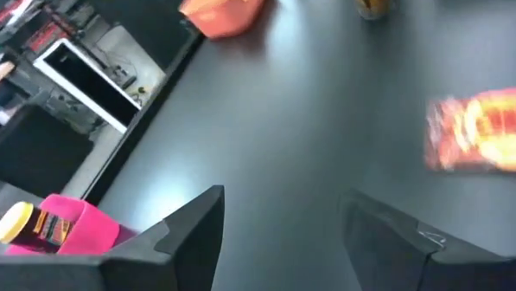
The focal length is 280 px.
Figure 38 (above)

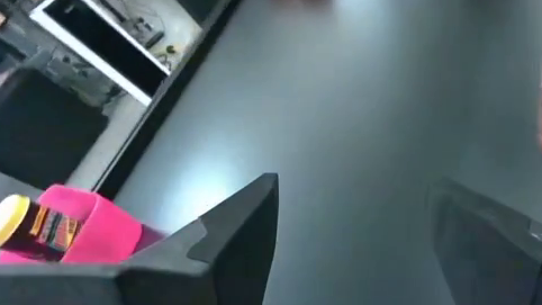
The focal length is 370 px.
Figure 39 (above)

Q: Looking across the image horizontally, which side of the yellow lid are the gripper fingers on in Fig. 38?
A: Right.
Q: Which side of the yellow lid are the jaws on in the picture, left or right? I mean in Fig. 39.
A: Right.
